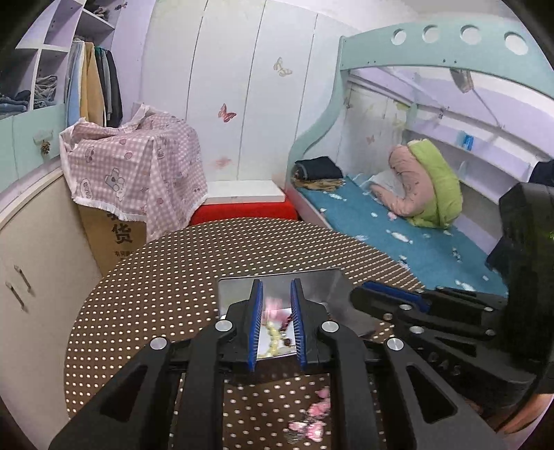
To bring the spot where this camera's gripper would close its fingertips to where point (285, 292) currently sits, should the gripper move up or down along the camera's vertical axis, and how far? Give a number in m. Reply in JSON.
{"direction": "down", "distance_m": 0.035}

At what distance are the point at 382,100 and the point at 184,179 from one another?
1704 mm

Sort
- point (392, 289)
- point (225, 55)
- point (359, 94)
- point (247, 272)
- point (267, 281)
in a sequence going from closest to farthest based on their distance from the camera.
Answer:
point (392, 289), point (267, 281), point (247, 272), point (225, 55), point (359, 94)

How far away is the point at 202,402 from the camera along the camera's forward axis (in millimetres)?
43

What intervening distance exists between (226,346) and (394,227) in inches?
51.25

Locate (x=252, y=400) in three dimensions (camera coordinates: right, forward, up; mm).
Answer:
(-26, 163, -164)

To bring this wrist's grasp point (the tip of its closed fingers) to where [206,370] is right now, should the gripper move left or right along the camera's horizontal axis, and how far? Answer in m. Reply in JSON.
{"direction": "left", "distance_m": 0.023}

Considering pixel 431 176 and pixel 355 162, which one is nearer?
pixel 431 176

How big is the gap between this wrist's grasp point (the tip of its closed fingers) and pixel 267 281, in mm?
100

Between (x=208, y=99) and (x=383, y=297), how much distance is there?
1.508 metres

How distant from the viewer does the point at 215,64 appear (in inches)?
41.30

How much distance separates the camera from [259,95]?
1.260 metres

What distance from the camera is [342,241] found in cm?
42.5

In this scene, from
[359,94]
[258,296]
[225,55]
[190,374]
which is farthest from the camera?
[359,94]

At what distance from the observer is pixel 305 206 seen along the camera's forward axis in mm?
1365

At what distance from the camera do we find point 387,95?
141.5cm

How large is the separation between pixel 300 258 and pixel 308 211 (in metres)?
0.998

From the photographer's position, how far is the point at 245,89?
3.982ft

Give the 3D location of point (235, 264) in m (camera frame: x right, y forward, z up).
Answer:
(-0.067, 0.333, -0.049)

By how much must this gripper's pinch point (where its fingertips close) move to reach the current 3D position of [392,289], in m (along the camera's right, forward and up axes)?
(0.088, 0.016, -0.009)

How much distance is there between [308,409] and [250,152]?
155.1 cm

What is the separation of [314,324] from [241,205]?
4.145ft

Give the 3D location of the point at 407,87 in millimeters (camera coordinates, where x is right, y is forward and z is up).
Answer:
(1191, 1375, 1344)

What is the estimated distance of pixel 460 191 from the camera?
3.640 feet

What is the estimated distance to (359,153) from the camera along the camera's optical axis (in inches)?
66.86

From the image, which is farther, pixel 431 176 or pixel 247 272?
pixel 431 176

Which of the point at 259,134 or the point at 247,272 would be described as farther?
the point at 259,134
